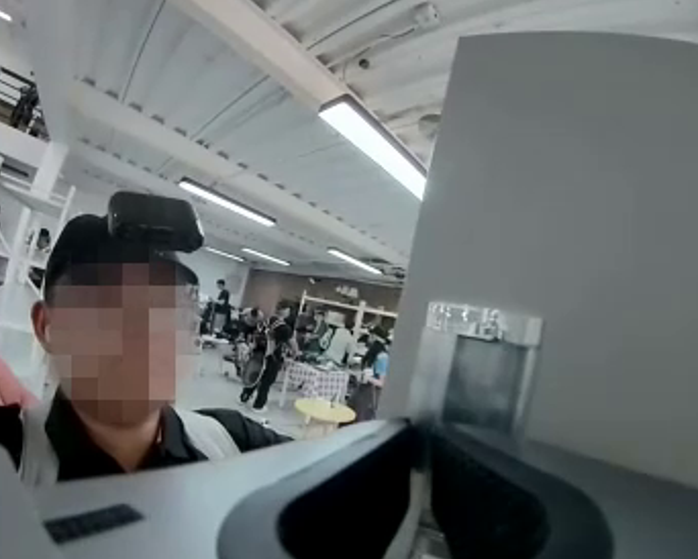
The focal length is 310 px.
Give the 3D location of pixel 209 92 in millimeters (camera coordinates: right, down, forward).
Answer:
(-1084, -1344, 2101)

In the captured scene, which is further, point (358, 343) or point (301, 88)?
point (358, 343)

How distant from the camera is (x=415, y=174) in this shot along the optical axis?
5.503 ft

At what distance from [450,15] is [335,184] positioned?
208.6cm

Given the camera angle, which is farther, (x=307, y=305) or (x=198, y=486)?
(x=307, y=305)

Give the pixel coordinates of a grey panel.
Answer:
(666, 288)

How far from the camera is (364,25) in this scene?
121.5 cm

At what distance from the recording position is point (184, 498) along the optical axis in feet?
0.193

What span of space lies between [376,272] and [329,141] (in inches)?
102.04

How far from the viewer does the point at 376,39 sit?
1.276 metres

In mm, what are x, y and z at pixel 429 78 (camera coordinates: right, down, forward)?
(370, -1050, 1406)

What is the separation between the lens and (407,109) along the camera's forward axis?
66.87 inches

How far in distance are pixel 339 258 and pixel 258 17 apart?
363.4 centimetres

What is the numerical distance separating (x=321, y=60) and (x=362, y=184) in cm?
140.6

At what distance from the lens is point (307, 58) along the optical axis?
145.2 cm

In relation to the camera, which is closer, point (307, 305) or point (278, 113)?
point (278, 113)

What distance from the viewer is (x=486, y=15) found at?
94.2cm

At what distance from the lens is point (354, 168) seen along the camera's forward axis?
8.582ft

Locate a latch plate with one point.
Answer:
(480, 362)
